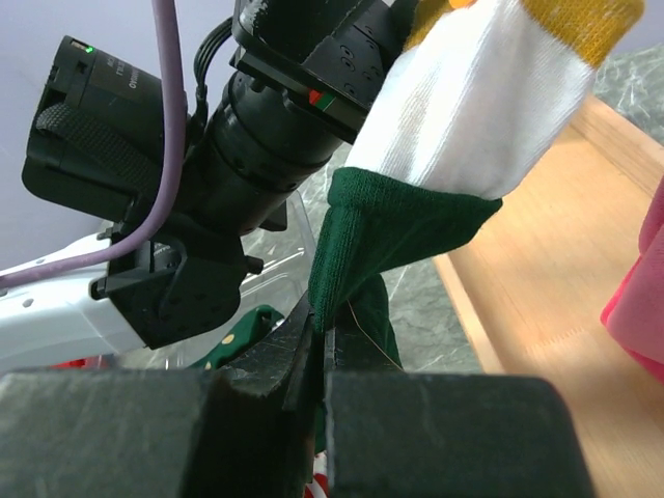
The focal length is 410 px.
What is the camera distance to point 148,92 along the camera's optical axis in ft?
0.582

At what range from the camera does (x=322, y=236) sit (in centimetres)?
10.8

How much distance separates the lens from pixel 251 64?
5.25 inches

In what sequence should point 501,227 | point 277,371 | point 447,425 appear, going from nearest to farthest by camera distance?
1. point 447,425
2. point 277,371
3. point 501,227

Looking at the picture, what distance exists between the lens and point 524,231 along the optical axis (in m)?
0.439

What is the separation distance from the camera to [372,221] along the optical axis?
4.09 inches

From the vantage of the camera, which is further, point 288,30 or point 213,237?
point 213,237

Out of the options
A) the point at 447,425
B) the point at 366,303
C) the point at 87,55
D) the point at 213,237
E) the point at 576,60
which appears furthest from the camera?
the point at 213,237

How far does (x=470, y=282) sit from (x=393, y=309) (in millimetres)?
88

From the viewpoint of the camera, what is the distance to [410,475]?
2.9cm

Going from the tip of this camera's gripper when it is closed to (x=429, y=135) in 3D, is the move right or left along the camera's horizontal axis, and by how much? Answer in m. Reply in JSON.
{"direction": "right", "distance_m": 0.027}

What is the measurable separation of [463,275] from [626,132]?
0.708 ft

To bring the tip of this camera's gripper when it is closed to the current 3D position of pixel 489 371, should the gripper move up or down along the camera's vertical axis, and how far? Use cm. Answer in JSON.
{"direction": "down", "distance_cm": 8.0}

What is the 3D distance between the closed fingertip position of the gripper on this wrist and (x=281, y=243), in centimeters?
45.8

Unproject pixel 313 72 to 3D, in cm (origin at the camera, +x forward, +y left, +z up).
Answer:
(13.2, 0.9, 5.7)

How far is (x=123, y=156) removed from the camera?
0.174 metres

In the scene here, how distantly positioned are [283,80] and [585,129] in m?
0.459

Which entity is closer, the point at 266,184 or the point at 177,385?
the point at 177,385

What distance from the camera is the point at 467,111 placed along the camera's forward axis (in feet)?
0.318

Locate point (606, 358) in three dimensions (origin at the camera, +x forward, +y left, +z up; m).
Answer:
(0.336, -0.222, -0.093)

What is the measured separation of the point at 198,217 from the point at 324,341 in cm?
14.2

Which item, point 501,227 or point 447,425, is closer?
point 447,425

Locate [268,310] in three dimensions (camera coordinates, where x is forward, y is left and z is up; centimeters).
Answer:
(44.9, 7.9, -7.0)

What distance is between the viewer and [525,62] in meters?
0.096

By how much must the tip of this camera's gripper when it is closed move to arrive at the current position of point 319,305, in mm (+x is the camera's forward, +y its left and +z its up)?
(-43, 0, 3)

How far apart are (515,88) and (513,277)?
35.0 cm

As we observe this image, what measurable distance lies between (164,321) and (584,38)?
22.4 cm
